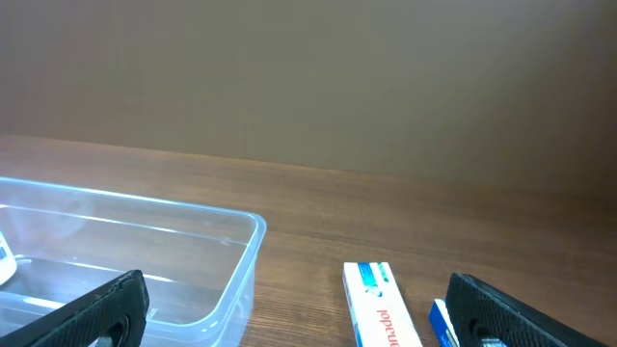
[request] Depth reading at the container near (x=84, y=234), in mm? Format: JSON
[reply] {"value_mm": 328}
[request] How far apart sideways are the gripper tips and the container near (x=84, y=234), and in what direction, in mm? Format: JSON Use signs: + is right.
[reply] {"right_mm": -235}
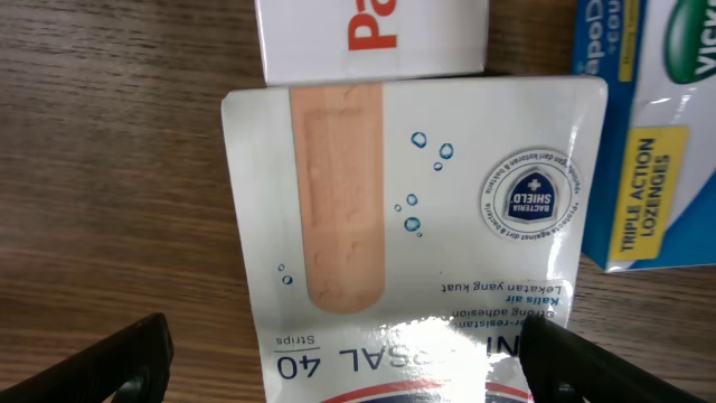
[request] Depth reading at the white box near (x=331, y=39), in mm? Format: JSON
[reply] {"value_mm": 83}
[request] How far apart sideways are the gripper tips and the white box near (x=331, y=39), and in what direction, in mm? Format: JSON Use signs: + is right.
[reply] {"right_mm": -5}
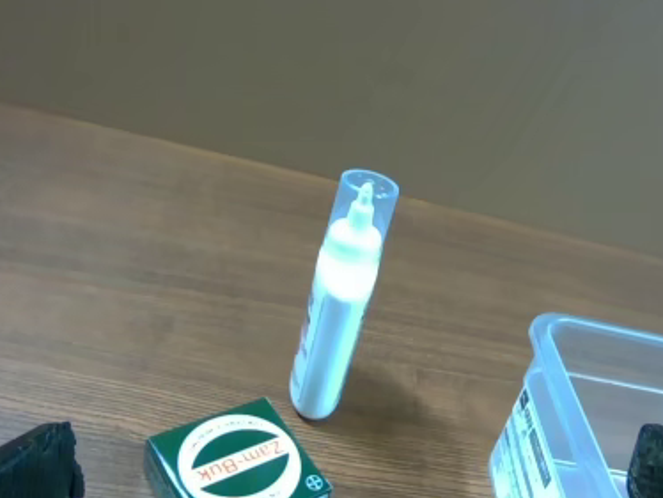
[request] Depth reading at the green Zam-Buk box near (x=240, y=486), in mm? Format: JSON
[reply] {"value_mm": 254}
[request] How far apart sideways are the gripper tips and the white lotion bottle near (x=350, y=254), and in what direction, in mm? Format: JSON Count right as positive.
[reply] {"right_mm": -4}
